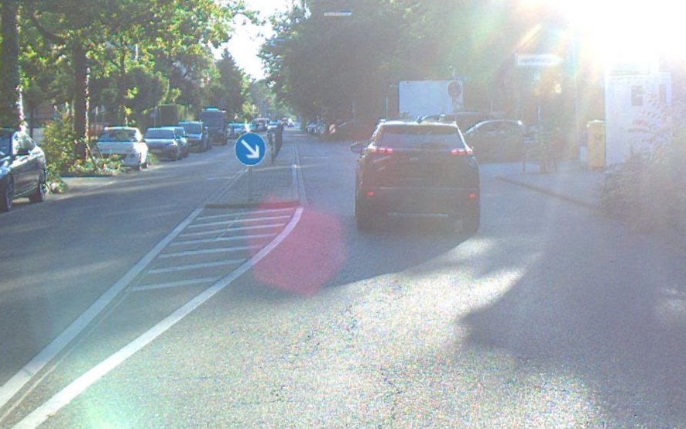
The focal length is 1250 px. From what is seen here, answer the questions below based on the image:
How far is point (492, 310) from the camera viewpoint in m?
10.5

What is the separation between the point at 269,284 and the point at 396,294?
1.40 m

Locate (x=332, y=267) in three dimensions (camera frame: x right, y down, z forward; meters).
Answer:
(-0.11, 0.54, 13.48)

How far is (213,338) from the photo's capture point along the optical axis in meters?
9.10

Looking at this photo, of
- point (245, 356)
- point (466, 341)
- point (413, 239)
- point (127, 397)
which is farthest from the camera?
point (413, 239)

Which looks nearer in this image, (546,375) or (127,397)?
(127,397)

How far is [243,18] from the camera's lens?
125 feet

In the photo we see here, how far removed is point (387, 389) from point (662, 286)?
5.18 m

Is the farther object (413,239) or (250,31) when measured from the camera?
(250,31)

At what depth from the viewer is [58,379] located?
7.68 metres

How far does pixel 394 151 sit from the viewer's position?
17.0 metres

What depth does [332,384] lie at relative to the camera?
303 inches

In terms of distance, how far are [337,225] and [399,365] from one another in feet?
34.3

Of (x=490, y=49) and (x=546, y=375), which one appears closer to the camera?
(x=546, y=375)

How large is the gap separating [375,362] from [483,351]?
2.52ft

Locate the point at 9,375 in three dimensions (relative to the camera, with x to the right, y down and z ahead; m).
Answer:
(-2.03, 0.93, 7.83)

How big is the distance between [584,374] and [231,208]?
48.8 feet

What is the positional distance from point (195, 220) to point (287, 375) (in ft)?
39.3

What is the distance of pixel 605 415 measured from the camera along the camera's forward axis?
22.3ft

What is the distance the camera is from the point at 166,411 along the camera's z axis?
22.6ft

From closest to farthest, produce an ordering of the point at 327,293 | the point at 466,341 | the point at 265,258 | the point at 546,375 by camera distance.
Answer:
1. the point at 546,375
2. the point at 466,341
3. the point at 327,293
4. the point at 265,258

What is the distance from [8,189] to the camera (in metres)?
23.6

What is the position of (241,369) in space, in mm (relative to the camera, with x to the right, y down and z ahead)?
(-633, 930, 8009)
